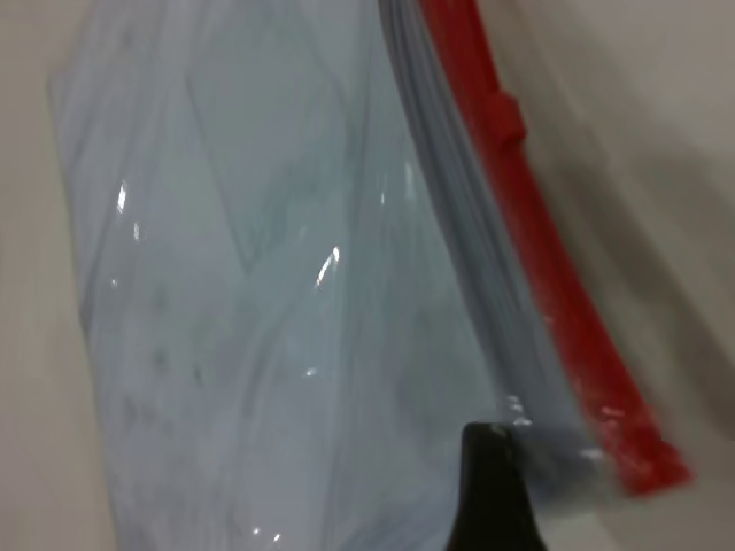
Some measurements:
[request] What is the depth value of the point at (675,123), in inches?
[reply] 5.3 inches
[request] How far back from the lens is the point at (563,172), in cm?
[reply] 15.2 centimetres
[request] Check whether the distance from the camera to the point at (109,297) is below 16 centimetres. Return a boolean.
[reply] False
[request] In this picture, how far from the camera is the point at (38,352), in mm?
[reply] 356 millimetres
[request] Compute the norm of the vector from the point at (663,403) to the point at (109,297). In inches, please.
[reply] 9.5 inches
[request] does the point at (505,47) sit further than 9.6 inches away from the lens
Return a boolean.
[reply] False
